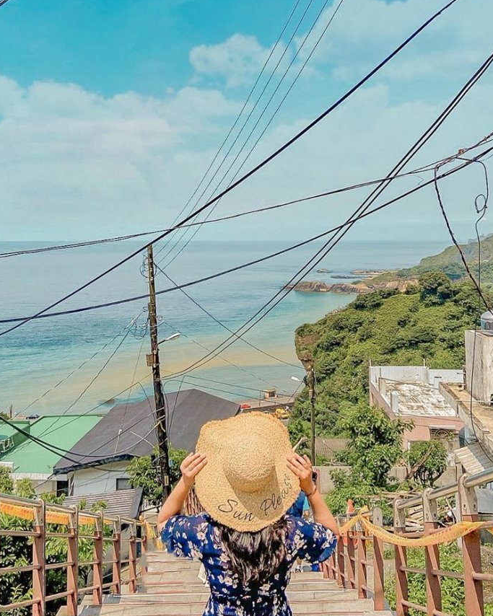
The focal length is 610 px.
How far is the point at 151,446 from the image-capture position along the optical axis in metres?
23.8

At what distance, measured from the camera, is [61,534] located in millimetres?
5124

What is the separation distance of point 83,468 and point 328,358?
3581cm

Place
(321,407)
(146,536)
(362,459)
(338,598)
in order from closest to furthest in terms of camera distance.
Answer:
1. (338,598)
2. (146,536)
3. (362,459)
4. (321,407)

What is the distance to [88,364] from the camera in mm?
77733

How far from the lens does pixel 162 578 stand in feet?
27.1

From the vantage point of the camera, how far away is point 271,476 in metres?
2.33

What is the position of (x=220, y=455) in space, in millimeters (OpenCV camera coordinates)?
(-100, 564, 2418)

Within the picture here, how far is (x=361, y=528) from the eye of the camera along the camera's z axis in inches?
229

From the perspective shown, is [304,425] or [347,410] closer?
[347,410]

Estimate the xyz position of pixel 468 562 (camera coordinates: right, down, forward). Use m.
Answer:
(1.10, 1.25, 3.14)

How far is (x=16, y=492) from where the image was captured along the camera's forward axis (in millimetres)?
14744

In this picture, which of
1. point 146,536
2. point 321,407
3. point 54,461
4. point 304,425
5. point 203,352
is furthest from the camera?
point 203,352

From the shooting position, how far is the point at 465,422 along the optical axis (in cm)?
2102

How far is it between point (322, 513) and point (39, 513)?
257 cm

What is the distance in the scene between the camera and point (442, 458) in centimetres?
2118

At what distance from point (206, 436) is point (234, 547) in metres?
0.42

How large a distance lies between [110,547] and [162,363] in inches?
2386

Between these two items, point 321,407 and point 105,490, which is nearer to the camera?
point 105,490

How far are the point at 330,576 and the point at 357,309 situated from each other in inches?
2062

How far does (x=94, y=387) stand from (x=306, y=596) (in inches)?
2450

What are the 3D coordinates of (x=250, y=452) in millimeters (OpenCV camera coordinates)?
(16, 530, 2316)

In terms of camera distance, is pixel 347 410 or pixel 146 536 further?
pixel 347 410
